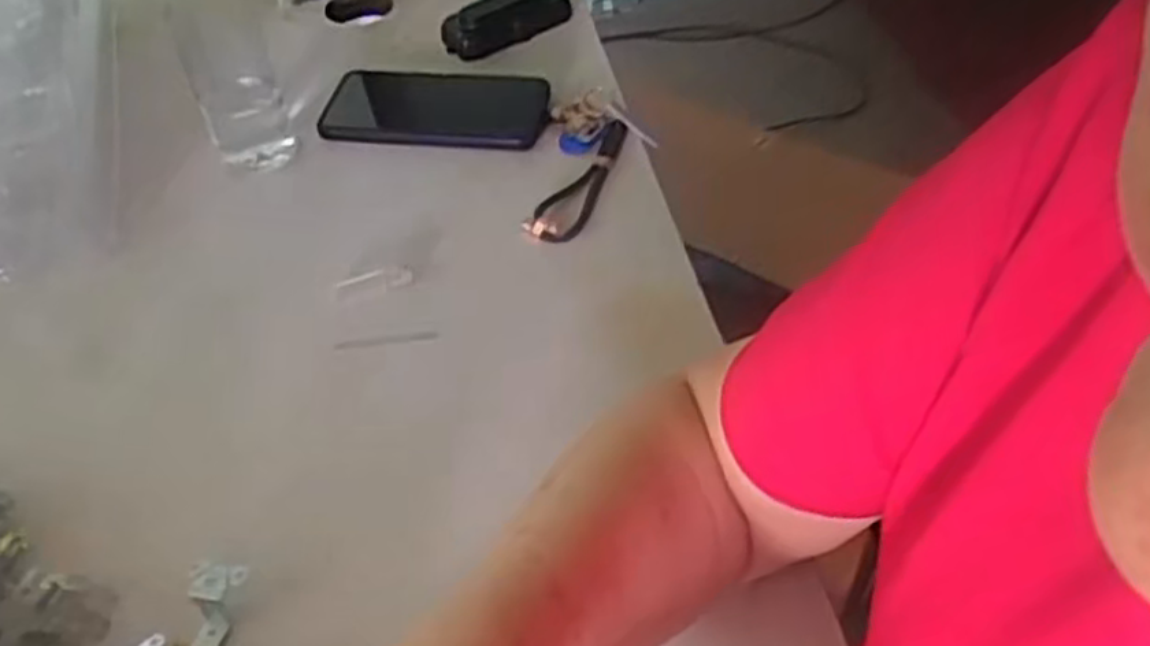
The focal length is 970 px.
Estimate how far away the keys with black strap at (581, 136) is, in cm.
67.8
